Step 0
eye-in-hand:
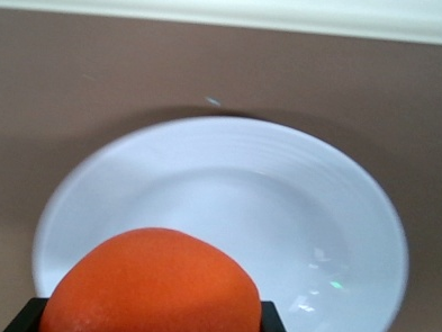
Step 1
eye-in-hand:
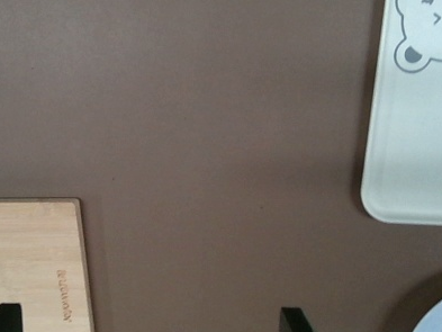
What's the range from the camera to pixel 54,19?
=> 43.7 cm.
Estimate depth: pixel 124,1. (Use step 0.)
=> 21.6 cm.
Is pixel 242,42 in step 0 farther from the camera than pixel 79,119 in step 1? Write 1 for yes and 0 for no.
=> 0
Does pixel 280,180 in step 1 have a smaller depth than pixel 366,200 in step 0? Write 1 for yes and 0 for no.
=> 0
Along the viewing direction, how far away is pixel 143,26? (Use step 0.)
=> 22.6 cm.
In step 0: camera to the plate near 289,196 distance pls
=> 25.9 cm.
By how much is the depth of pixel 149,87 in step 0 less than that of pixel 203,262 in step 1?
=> 26.5 cm.
